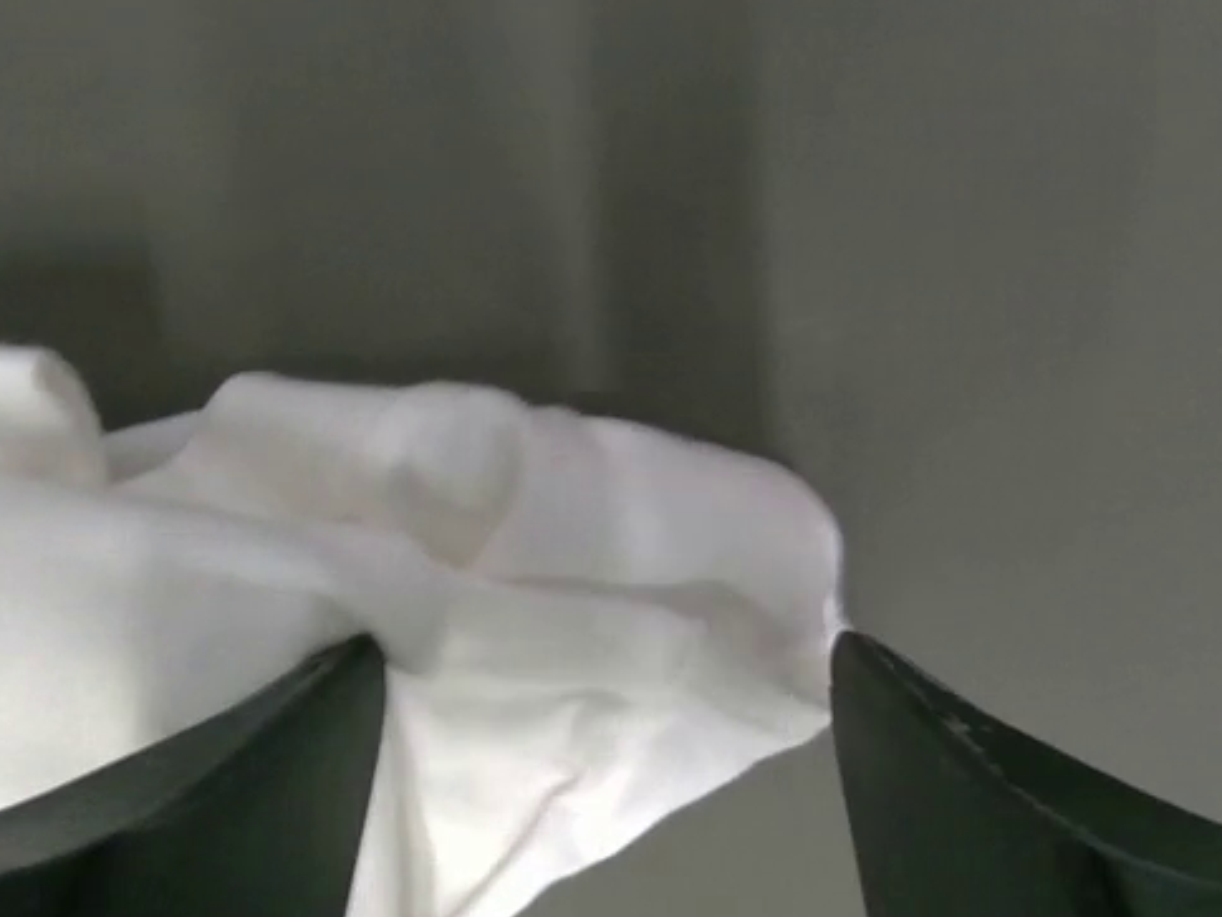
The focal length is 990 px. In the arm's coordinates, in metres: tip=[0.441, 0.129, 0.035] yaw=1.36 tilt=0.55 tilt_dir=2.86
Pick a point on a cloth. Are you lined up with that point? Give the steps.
Cloth: pixel (599, 599)
Going straight down, the gripper lands at: (606, 655)
Offset right in the image: about -0.001 m
Offset up in the image: about 0.012 m
Image right, in the arm's axes = (cos(yaw), sin(yaw)) = (cos(1.36), sin(1.36)) = (0.209, 0.978)
Image up, in the arm's axes = (-sin(yaw), cos(yaw)) = (-0.978, 0.209)
Move = offset right * image right + offset up * image up = -0.001 * (0.209, 0.978) + 0.012 * (-0.978, 0.209) = (-0.012, 0.002) m
New position = tip + move = (0.441, 0.129) + (-0.012, 0.002) = (0.429, 0.131) m
Distance to move = sqrt((-0.012)^2 + 0.002^2) = 0.012 m
Lined up (within 0.02 m)? 0.012 < 0.02, so yes
